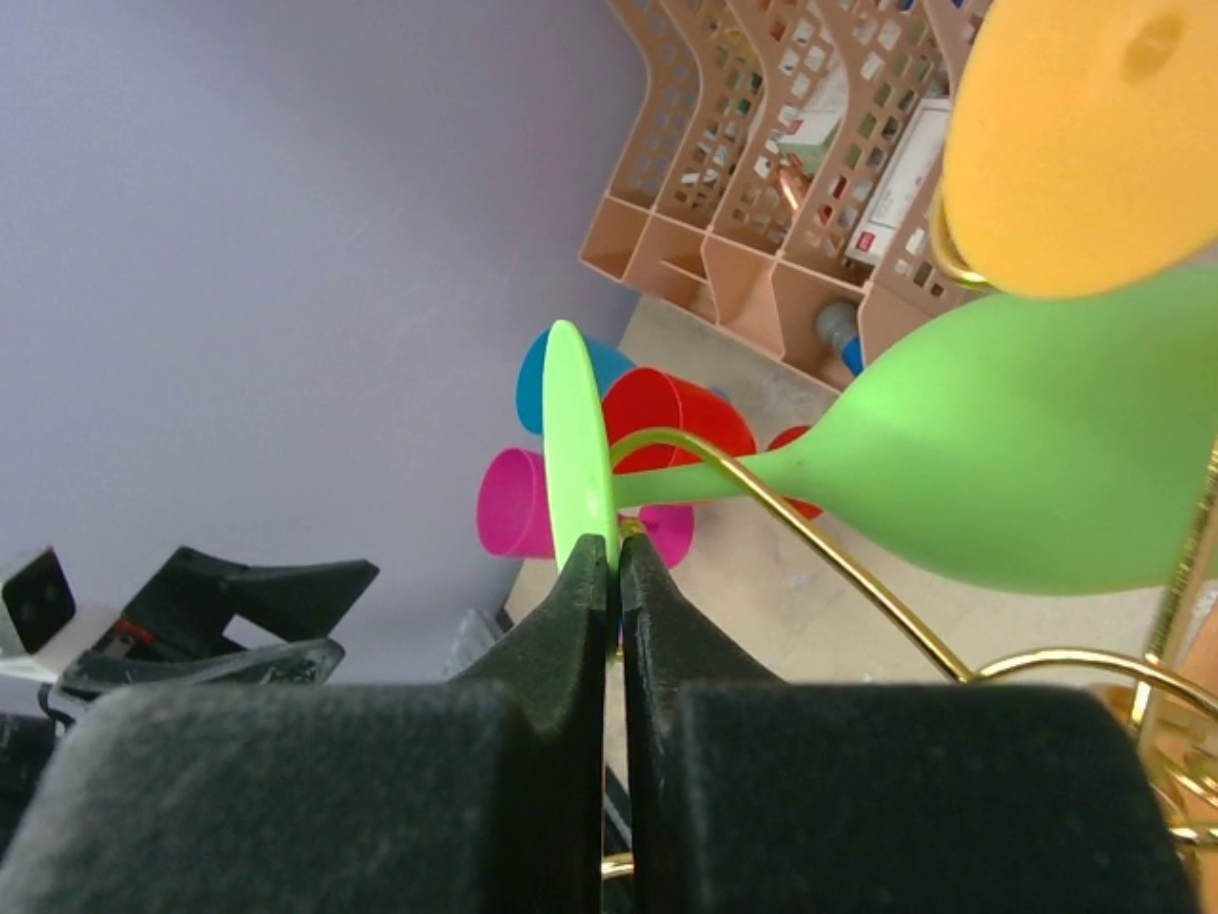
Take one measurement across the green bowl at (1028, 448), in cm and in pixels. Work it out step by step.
Real size ≈ 6.6 cm
Edge pixels: (971, 303), (1009, 589)
Apparent size = √((1009 - 971)² + (589 - 303)²) = 289 px
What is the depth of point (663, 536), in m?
0.637
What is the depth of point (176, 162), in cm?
55.2
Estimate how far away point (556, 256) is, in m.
0.742
